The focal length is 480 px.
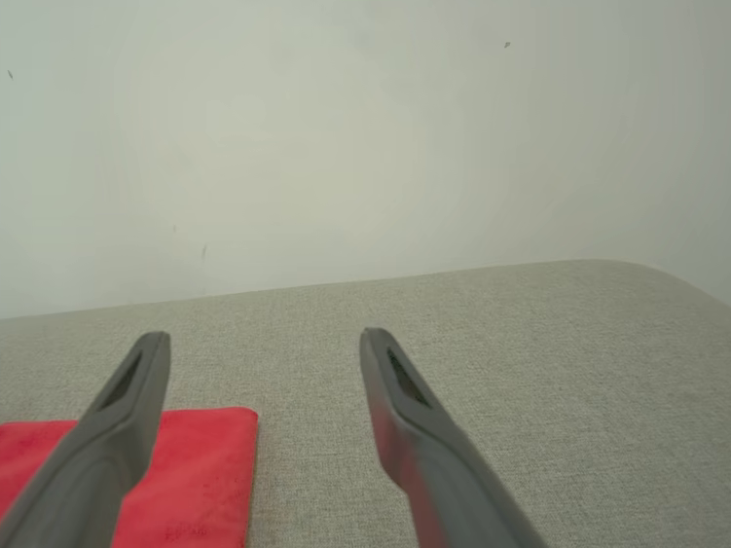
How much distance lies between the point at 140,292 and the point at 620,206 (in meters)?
0.621

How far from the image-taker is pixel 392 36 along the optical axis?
0.560m

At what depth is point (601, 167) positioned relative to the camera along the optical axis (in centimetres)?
62.7

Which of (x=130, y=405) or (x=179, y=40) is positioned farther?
(x=179, y=40)

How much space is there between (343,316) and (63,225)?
0.428 meters

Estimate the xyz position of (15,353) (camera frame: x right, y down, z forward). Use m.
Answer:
(-0.300, 0.066, 0.359)

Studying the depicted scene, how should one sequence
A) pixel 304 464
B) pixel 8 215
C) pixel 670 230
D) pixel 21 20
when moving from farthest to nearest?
pixel 670 230 > pixel 8 215 > pixel 21 20 > pixel 304 464

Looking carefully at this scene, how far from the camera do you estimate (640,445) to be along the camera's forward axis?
0.259 metres

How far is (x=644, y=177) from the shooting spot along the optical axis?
2.084 feet

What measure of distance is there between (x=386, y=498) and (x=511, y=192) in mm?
479

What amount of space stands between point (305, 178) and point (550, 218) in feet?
1.004

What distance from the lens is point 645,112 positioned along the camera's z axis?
61.1 cm

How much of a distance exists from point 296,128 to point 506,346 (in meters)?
0.365

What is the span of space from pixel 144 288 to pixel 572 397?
1.749ft

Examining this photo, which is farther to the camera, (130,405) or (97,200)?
(97,200)

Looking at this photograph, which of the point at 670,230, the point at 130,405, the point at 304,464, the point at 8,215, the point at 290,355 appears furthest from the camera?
the point at 670,230

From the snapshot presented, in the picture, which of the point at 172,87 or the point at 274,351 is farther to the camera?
the point at 172,87

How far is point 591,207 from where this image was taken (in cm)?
64.2

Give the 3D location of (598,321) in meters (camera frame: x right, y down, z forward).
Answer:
(0.170, 0.037, 0.382)

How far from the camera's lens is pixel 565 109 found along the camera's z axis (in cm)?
60.2

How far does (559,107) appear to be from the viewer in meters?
0.601

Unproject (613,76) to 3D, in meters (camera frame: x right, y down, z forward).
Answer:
(0.268, -0.214, 0.596)

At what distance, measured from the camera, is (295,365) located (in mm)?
326
